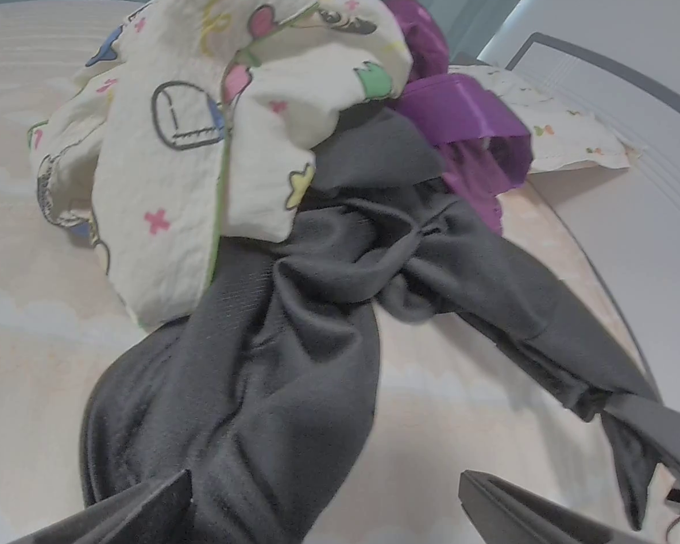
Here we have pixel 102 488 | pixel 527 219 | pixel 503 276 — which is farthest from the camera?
pixel 527 219

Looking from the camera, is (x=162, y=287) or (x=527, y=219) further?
(x=527, y=219)

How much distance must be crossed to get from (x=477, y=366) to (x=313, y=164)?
0.152 metres

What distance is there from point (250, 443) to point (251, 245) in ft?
0.239

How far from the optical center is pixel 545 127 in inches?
20.35

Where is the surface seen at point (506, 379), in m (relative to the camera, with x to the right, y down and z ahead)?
(0.115, 0.069, 0.180)

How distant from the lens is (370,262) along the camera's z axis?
13.5 centimetres

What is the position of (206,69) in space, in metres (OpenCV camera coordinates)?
(-0.044, -0.072, 0.089)

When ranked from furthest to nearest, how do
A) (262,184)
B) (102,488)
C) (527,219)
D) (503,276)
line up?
(527,219)
(503,276)
(262,184)
(102,488)

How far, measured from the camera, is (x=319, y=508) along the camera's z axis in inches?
3.18

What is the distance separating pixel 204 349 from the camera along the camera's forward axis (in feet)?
0.276

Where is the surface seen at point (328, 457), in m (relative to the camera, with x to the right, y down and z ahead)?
(-0.003, 0.061, 0.086)

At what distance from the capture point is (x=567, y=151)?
50.3 cm

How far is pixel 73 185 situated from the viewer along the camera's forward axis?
0.100 meters

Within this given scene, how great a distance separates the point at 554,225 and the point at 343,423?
0.697 meters

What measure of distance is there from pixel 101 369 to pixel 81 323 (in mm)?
22

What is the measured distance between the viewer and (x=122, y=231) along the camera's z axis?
7.4cm

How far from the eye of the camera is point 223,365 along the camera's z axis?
8.6 cm

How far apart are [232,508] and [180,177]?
97mm

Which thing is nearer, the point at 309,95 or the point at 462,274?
the point at 309,95

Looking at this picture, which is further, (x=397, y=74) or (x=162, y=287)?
(x=397, y=74)

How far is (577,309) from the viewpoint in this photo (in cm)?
14.2

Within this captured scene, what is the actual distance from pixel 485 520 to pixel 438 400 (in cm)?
7.9
